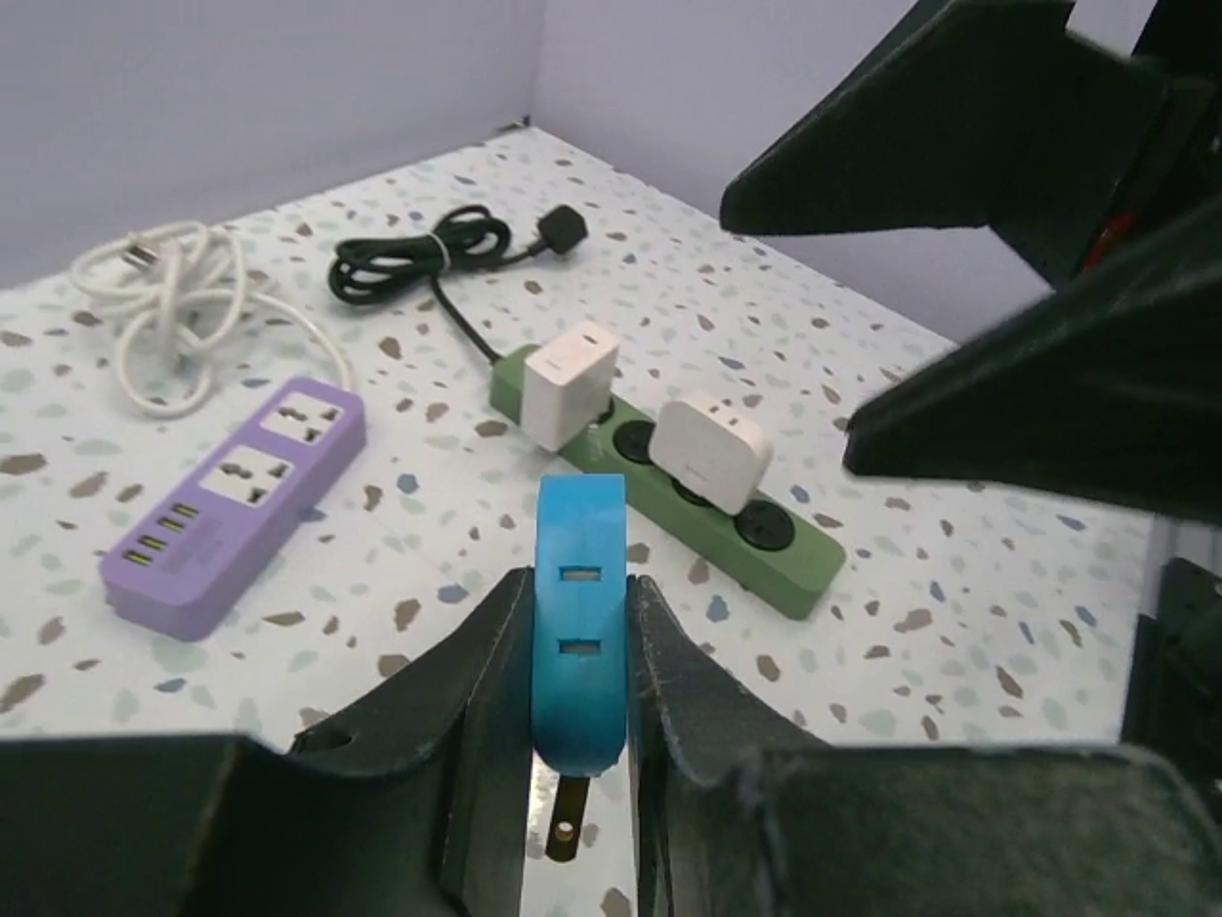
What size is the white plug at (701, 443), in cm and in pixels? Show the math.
Physical size ~ 6.5 cm
Opposite edges: (660, 416), (759, 480)
Apparent size = sqrt((759 - 660)**2 + (480 - 416)**2) = 118 px
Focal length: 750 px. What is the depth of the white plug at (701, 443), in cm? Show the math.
Depth = focal length * physical size / apparent size = 750 * 6.5 / 118 = 41.3 cm
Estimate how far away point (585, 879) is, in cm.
30.6
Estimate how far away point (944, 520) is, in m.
0.512
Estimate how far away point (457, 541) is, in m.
0.413
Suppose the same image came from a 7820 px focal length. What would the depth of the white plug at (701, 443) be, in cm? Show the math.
Depth = focal length * physical size / apparent size = 7820 * 6.5 / 118 = 430.8 cm
